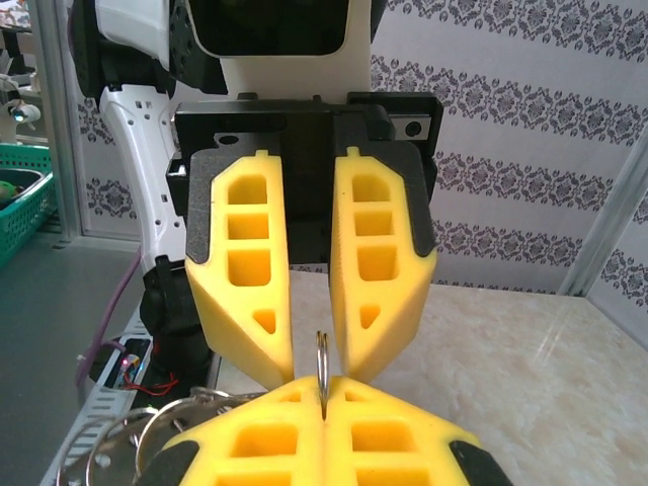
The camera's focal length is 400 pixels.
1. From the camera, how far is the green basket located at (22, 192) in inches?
23.2 inches
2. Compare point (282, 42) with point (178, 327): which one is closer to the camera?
Point (282, 42)
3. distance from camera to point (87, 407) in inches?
16.1 inches
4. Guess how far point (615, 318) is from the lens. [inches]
30.5 inches
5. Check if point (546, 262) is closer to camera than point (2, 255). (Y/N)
N
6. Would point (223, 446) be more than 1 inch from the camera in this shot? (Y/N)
Y
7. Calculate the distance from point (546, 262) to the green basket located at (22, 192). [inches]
38.2 inches
